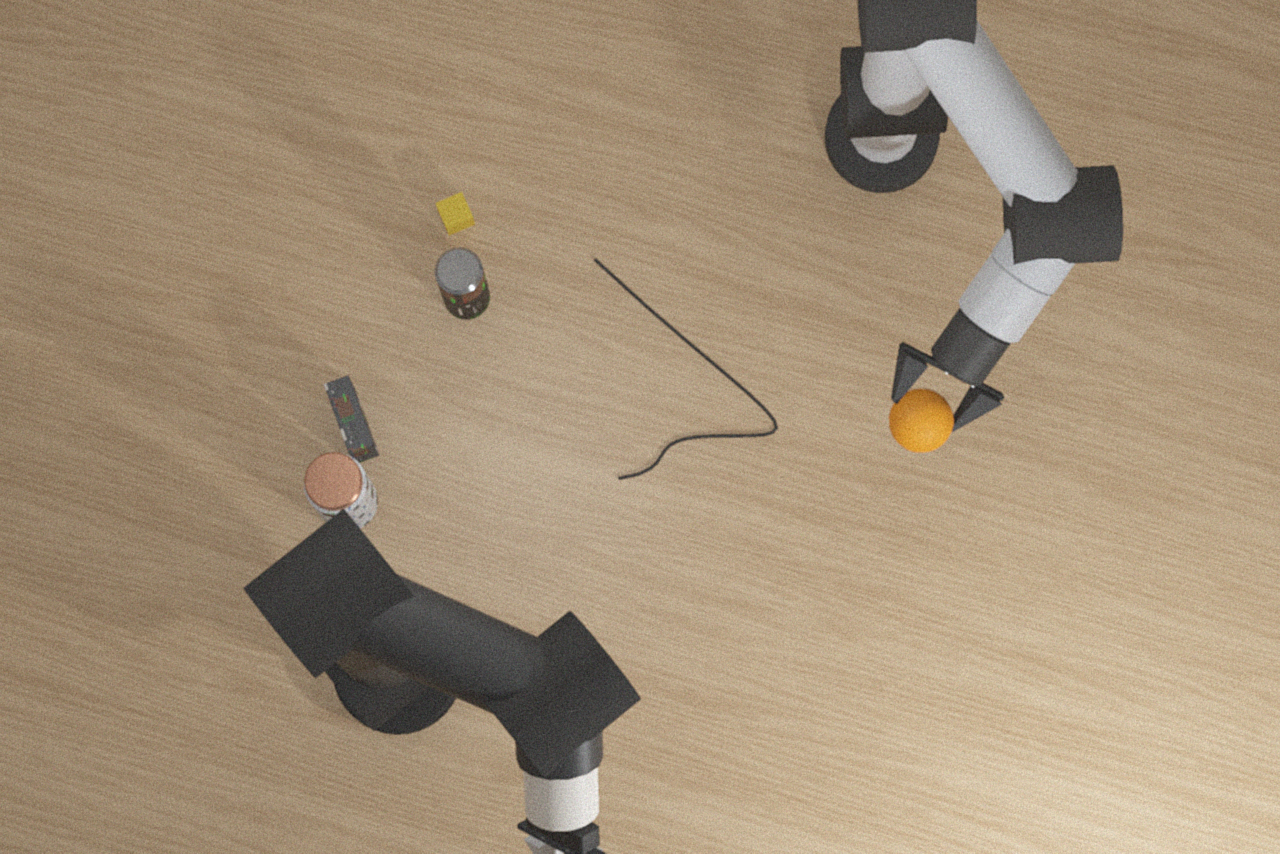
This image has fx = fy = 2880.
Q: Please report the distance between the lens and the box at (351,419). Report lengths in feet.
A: The depth at the box at (351,419) is 10.4 feet.
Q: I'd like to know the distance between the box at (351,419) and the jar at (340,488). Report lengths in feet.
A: Taking depth into account, the box at (351,419) and the jar at (340,488) are 0.4 feet apart.
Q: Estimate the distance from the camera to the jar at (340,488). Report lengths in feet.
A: The jar at (340,488) has a depth from the camera of 10.1 feet.
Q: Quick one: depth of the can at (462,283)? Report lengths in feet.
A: The camera's distance to the can at (462,283) comes out to 10.3 feet.
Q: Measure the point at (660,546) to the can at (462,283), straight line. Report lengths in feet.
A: Between the point at (660,546) and the can at (462,283), the distance is 1.2 feet.
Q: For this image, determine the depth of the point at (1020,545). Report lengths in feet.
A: From the viewpoint of this photo, the point at (1020,545) is 10.5 feet away.
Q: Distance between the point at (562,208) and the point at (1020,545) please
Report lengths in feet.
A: The point at (1020,545) lies at a distance from the point at (562,208) of about 2.1 feet.
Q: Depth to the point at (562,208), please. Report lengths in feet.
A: The point at (562,208) appears at a camera distance of 10.8 feet.
